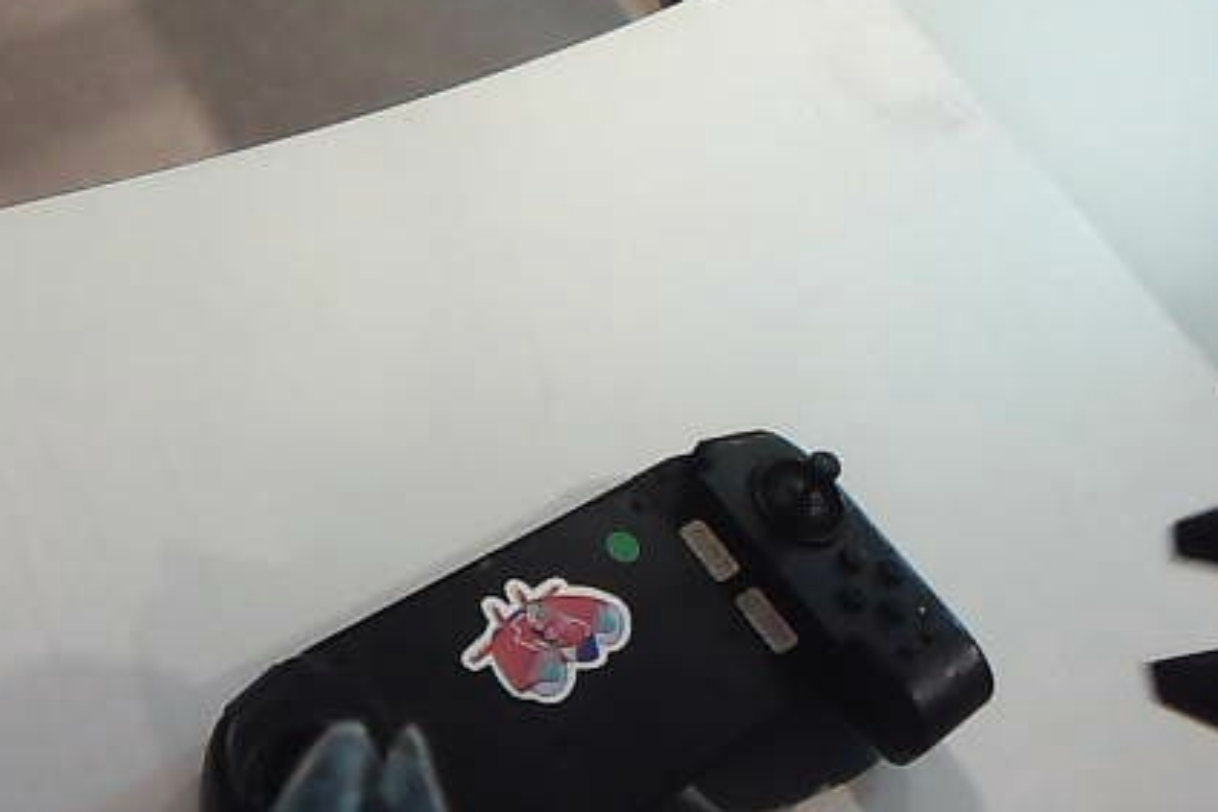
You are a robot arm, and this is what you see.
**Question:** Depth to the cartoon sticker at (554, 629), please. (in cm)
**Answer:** about 37 cm

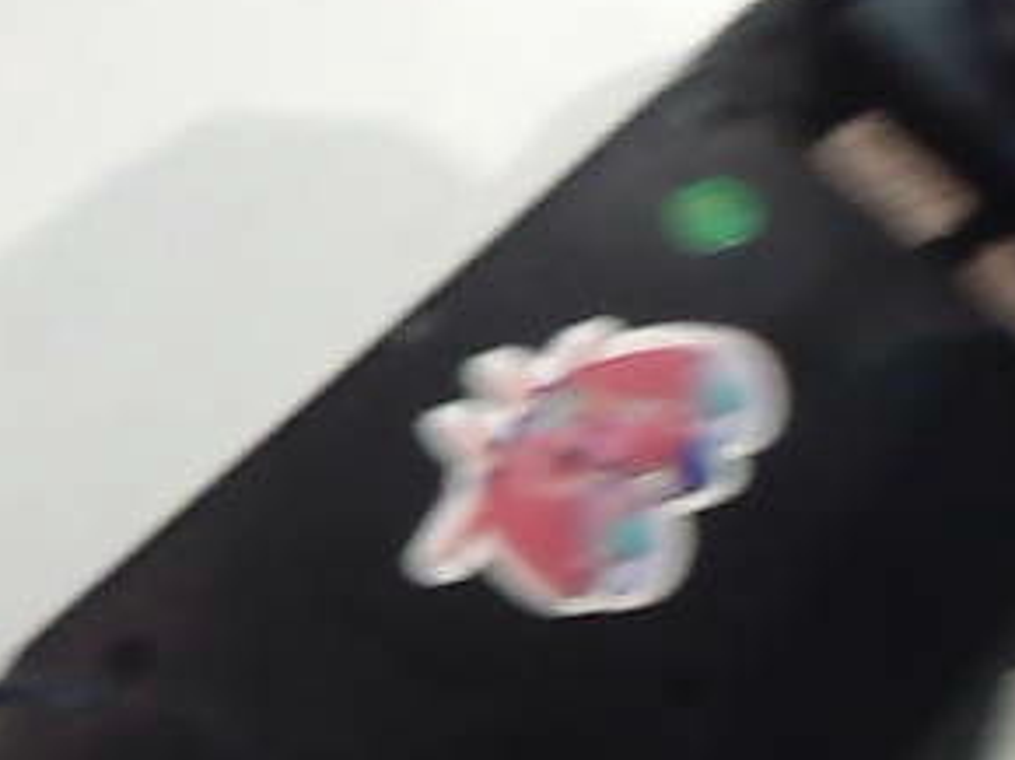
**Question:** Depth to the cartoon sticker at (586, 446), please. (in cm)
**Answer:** about 19 cm

